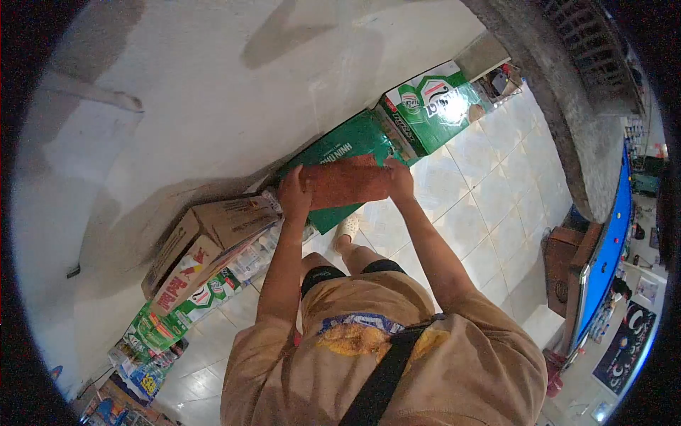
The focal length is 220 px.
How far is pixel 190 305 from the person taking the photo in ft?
2.486

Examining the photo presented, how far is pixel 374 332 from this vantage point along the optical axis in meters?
0.271

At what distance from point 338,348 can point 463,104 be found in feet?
2.618

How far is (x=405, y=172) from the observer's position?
20.67 inches

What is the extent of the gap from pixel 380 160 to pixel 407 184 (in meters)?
0.187

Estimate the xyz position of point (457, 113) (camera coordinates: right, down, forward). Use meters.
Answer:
(0.391, -0.353, 0.613)

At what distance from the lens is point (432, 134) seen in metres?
0.621

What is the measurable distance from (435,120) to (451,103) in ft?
0.348

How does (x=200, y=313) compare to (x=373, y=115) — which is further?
(x=200, y=313)

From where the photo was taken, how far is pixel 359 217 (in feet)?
4.217

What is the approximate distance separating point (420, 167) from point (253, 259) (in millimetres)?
1141

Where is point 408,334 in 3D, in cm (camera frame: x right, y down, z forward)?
(9.8, 17.8, 28.3)

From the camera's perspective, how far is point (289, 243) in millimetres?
454

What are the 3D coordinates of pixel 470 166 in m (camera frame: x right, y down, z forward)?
(0.919, -0.360, 1.357)

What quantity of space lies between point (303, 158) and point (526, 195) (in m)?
1.851

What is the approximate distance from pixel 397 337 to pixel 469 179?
1423 millimetres

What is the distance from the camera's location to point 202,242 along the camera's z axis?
0.299 metres

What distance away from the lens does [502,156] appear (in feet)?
4.391

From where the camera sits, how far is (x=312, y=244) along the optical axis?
1.302 meters
